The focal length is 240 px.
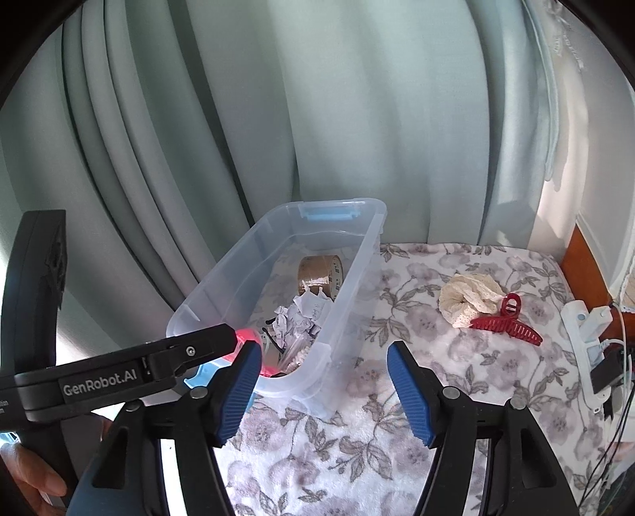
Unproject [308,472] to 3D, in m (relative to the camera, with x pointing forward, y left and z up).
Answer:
(0.231, 0.017, -0.238)

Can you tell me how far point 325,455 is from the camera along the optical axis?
0.244 m

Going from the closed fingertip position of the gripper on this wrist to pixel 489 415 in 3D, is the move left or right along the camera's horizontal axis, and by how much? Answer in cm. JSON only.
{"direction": "right", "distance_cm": 5.7}

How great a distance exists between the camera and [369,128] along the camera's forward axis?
1.071ft

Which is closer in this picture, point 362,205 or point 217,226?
point 362,205

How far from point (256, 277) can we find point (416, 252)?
31.5 cm

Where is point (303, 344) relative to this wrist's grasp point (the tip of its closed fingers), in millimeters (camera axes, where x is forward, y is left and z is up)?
(163, 25, -43)

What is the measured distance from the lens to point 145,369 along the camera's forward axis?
0.070 metres

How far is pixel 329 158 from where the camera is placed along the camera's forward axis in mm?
388

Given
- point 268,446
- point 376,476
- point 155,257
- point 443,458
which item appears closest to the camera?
point 443,458

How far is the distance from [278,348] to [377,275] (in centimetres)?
19.2

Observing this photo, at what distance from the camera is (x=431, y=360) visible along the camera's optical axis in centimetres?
30.4

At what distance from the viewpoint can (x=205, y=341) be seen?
0.117 metres

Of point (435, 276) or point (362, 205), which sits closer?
point (362, 205)

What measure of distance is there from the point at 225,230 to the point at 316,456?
0.451 m

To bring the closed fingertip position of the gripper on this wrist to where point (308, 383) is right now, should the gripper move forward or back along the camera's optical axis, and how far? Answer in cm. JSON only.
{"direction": "forward", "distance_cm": 3.9}

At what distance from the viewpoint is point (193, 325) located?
278mm

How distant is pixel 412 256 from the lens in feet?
1.546

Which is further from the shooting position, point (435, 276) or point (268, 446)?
point (435, 276)

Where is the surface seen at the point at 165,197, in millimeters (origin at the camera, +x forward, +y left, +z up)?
(290, 230, 120)

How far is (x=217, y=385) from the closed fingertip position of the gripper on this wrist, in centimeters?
6.5

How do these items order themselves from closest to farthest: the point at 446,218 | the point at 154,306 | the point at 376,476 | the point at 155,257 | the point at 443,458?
1. the point at 443,458
2. the point at 376,476
3. the point at 154,306
4. the point at 155,257
5. the point at 446,218

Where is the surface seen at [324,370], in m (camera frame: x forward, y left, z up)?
(0.177, -0.001, -0.070)

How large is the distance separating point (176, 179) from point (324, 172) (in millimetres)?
273

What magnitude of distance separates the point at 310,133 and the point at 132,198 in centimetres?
30.1

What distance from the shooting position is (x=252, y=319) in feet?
1.498

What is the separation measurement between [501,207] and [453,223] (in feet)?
0.339
